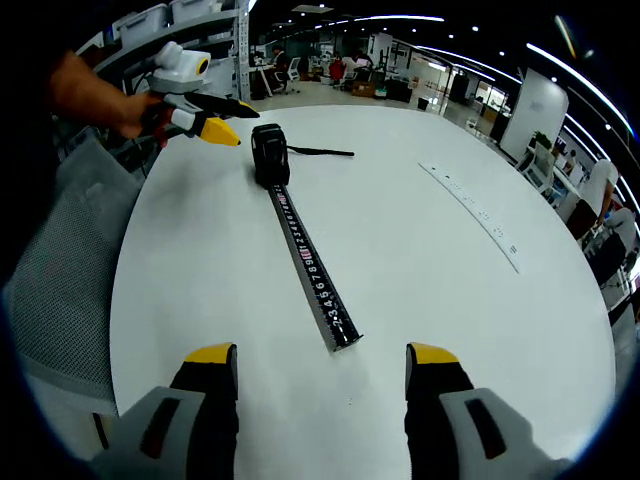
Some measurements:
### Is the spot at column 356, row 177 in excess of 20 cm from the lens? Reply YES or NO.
YES

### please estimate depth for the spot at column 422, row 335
about 17.9 cm

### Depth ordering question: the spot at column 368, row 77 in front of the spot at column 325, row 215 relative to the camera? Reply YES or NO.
NO

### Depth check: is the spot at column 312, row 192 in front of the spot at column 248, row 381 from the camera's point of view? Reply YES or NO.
NO

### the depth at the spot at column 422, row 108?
about 363.2 cm

